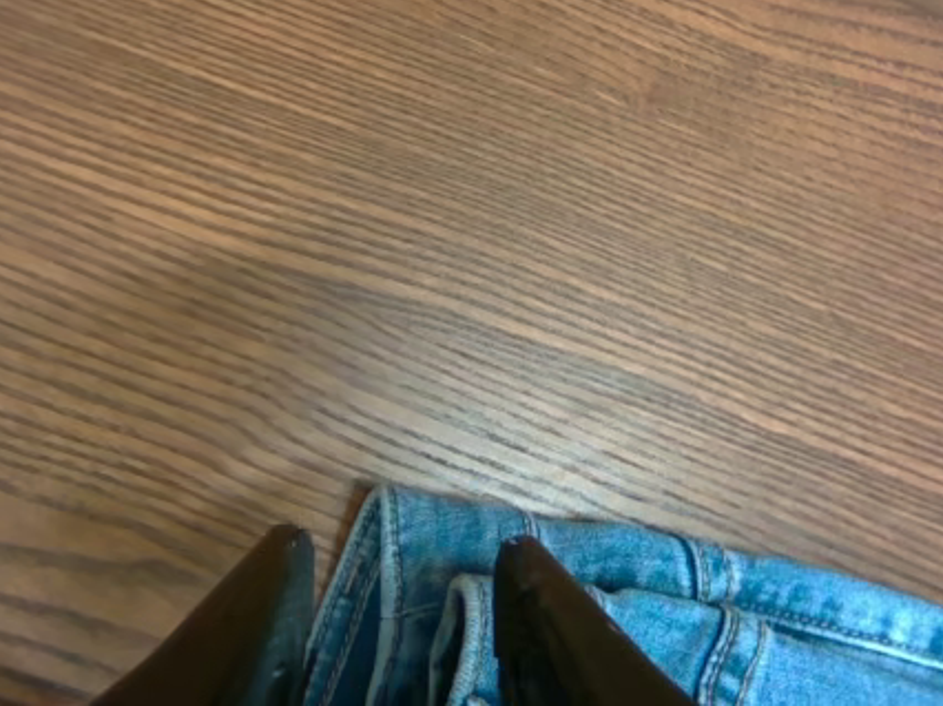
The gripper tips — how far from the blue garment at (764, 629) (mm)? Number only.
130
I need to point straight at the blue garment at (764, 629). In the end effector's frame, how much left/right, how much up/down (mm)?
89 to the right, then 78 down
